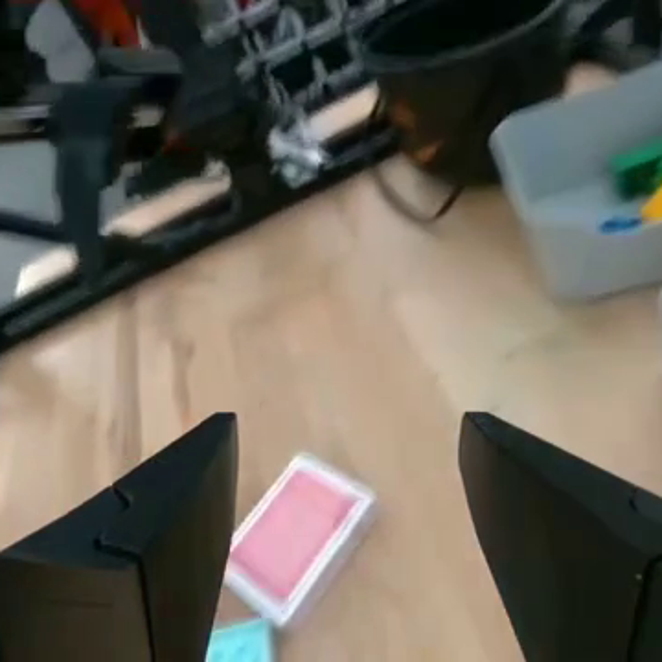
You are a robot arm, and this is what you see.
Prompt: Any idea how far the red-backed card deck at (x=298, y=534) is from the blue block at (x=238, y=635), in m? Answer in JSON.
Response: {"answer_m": 0.065}

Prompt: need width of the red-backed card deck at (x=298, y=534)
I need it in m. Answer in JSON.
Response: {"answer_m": 0.092}

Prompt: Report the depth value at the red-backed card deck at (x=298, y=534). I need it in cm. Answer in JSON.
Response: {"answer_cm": 35.6}

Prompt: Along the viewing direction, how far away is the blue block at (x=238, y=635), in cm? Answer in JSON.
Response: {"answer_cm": 33.5}

